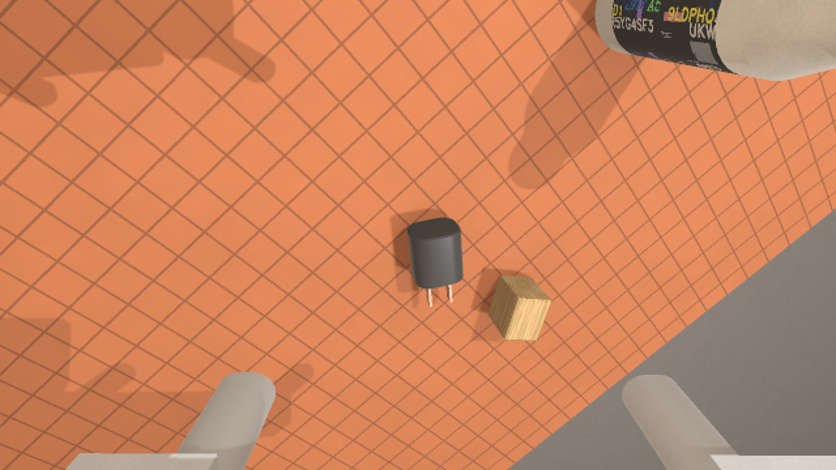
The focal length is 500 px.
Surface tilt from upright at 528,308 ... 90 degrees
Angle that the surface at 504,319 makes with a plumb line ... 2 degrees
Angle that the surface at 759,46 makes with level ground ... 69 degrees
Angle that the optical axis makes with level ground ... 60 degrees
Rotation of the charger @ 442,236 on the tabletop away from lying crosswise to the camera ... 85 degrees
